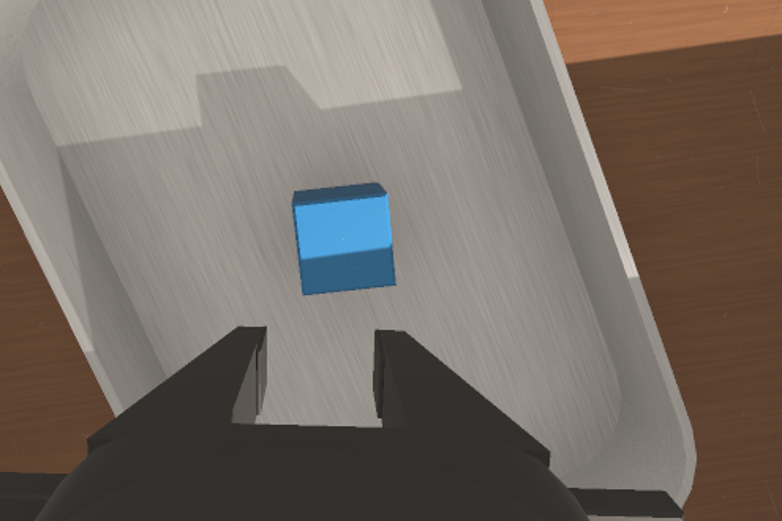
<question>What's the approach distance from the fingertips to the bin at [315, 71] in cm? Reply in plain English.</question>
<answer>The forward offset of the bin from the gripper's fingertips along the gripper's pointing direction is 11.2 cm.</answer>
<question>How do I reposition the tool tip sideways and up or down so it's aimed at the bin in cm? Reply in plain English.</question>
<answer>For the TCP to aim directly at the bin, the required in-plane correction is 0.3 cm to the left and 7.5 cm up.</answer>
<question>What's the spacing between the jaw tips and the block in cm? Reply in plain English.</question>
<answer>The distance separating the block from the fingertips is 7.7 cm.</answer>
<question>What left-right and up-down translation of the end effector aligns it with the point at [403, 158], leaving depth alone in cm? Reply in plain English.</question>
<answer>Aligning the claw with the point at [403, 158] in the gripper's own frame takes 3.4 cm to the right and 3.9 cm up.</answer>
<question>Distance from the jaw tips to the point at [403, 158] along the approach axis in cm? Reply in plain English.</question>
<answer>For the fingertips to be even with the point at [403, 158], the arm must advance 11.3 cm.</answer>
